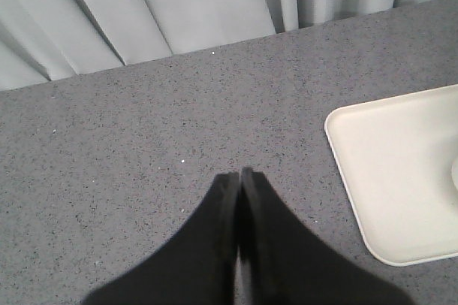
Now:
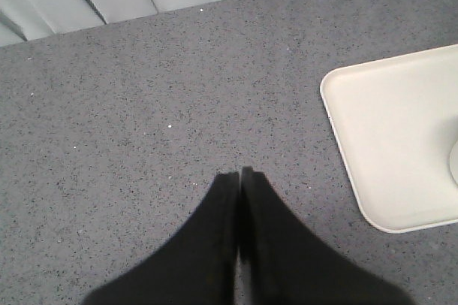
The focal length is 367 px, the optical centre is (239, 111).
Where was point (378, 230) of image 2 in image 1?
[383, 263]
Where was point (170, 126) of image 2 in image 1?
[183, 161]
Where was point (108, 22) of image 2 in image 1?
[127, 64]
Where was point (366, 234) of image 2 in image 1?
[371, 268]
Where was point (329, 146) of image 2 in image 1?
[335, 181]
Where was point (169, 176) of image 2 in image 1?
[181, 210]
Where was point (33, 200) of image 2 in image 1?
[53, 232]
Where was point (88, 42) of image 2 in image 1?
[107, 82]
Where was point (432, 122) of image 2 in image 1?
[432, 158]
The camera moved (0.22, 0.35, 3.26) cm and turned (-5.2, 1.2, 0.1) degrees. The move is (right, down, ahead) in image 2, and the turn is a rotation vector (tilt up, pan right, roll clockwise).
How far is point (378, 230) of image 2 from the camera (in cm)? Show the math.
Same point in image 1: (383, 263)
Lens distortion: small
Corrected for the turn = (383, 263) rotated by (5.2, -1.2, -0.1) degrees = (370, 224)
Shift in x = 370 - 378 = -8 px, too small to triangulate
Depth by eye ≈ 39.6 cm
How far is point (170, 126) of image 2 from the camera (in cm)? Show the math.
Same point in image 1: (183, 161)
Lens distortion: small
Corrected for the turn = (183, 161) rotated by (5.2, -1.2, -0.1) degrees = (176, 128)
Shift in x = 176 - 170 = 6 px, too small to triangulate
Depth by eye ≈ 50.2 cm
